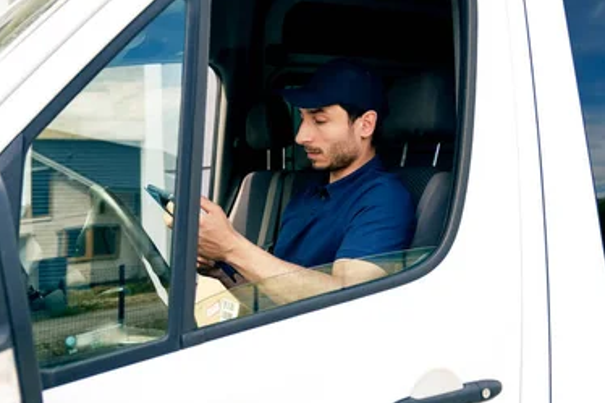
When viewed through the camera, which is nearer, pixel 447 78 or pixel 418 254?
pixel 418 254

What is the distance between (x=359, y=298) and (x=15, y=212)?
0.64m

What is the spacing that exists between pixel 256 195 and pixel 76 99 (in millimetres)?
1801

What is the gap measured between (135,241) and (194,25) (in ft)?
1.38

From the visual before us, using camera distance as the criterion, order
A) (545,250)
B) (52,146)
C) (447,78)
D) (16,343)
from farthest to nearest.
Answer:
(447,78) → (545,250) → (52,146) → (16,343)

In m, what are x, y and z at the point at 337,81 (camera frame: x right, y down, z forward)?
(0.11, -0.38, 2.37)

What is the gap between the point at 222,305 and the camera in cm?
149

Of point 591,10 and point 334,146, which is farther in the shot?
point 334,146

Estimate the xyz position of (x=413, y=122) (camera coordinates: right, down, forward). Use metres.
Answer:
(0.35, -0.25, 2.36)

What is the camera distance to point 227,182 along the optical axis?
3.34m

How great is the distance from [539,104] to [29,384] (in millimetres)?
1140

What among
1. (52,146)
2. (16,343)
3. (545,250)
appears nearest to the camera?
(16,343)

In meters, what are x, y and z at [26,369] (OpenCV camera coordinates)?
(-0.38, 0.23, 1.06)

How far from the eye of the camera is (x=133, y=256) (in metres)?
1.44

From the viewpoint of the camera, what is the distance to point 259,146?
3243 millimetres

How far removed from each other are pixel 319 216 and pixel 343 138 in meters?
0.26

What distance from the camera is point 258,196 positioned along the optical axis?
3.10m

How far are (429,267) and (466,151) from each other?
0.27 meters

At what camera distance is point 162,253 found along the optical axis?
143cm

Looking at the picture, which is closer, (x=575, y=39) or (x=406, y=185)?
(x=575, y=39)

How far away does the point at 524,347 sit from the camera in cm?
154

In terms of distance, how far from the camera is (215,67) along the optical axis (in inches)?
126

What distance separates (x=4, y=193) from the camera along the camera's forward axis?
1.03m
